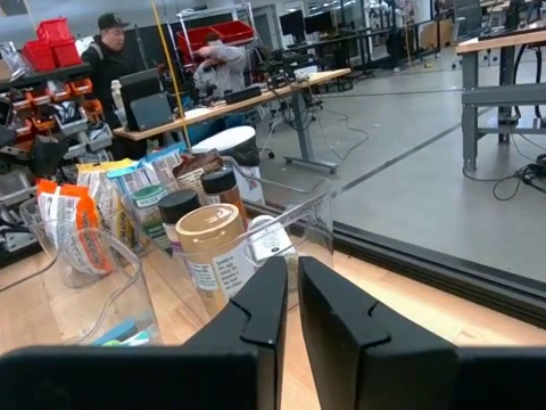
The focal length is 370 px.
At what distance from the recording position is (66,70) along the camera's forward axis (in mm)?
2063

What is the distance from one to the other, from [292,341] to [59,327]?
0.283 meters

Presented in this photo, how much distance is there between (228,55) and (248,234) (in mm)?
3063

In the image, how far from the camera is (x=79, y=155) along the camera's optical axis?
2.133m

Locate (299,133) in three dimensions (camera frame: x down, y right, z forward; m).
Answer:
(-0.641, 0.236, 3.343)

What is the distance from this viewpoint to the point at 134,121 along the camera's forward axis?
232.6cm

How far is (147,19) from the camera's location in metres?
4.730

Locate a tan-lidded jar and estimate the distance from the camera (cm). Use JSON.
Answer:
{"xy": [213, 244], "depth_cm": 31.3}

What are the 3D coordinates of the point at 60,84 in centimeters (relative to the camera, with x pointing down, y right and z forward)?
(-70.3, -124.3, 207.8)

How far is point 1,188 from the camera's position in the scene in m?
1.936

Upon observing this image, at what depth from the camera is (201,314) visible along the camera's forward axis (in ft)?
1.268

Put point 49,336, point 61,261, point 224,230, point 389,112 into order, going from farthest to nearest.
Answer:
point 389,112 > point 61,261 > point 49,336 > point 224,230

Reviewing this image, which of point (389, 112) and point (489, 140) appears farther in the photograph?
point (389, 112)

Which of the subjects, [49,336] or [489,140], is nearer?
[49,336]

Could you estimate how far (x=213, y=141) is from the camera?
2.402m

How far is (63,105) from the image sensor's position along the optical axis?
6.760 ft

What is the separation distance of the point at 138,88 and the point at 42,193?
200.4 cm

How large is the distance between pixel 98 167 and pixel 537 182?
2.534 meters
